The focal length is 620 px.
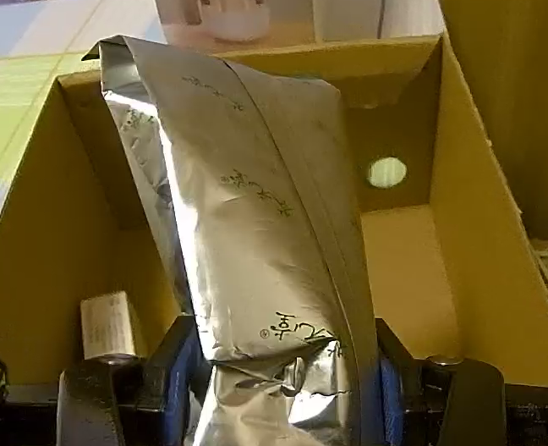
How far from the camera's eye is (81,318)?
1.081 feet

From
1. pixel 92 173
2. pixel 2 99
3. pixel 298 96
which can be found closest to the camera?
pixel 298 96

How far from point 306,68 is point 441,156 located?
3.64 inches

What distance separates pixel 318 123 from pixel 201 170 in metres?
0.030

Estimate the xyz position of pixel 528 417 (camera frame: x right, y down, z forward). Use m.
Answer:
(0.038, 0.030, 0.087)

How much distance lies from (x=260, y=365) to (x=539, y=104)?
0.710 meters

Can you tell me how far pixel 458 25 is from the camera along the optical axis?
2.097 feet

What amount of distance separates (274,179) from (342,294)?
0.078 ft

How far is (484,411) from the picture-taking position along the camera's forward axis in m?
0.081

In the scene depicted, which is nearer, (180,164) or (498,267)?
(180,164)

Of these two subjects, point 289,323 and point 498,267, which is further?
point 498,267

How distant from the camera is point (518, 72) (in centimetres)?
68.0

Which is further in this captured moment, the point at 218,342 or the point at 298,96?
the point at 298,96

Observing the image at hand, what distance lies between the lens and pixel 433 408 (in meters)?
0.096

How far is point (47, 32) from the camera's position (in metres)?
0.603

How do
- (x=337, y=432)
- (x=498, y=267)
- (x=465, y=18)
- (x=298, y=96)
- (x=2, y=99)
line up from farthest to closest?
(x=465, y=18)
(x=2, y=99)
(x=498, y=267)
(x=298, y=96)
(x=337, y=432)

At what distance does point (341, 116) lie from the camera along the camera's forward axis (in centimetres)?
13.7

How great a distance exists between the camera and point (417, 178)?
0.386 meters

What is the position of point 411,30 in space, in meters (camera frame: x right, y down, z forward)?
(0.123, -0.171, 0.538)

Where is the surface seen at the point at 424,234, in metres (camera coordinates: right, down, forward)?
(0.094, 0.007, 0.391)

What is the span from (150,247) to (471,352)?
0.208 metres

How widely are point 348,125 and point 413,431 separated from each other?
26.8 cm

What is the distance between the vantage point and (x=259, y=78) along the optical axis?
0.420 feet
